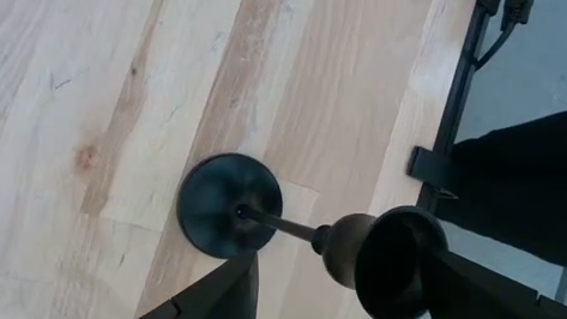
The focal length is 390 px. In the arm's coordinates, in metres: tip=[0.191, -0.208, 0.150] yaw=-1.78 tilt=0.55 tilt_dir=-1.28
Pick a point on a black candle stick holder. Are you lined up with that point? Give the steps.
Black candle stick holder: at (374, 248)
Spot straight below the gripper: (337, 261)
Error right in the picture ~ 0.012 m
Error up in the picture ~ 0.002 m
Picture right, in the arm's axes = (cos(yaw), sin(yaw)) = (cos(-1.78), sin(-1.78)) = (-0.208, -0.978)
Picture up, in the arm's axes = (-sin(yaw), cos(yaw)) = (0.978, -0.208)
Move = error right * picture right + error up * picture up = 0.012 * (-0.208, -0.978) + 0.002 * (0.978, -0.208) = (-0.001, -0.012) m
Target = tip + move = (0.191, -0.208) + (-0.001, -0.012) = (0.190, -0.220) m
Length of the move = sqrt((-0.001)**2 + (-0.012)**2) = 0.012 m
Lined up (within 0.02 m)? 0.012 < 0.02, so yes
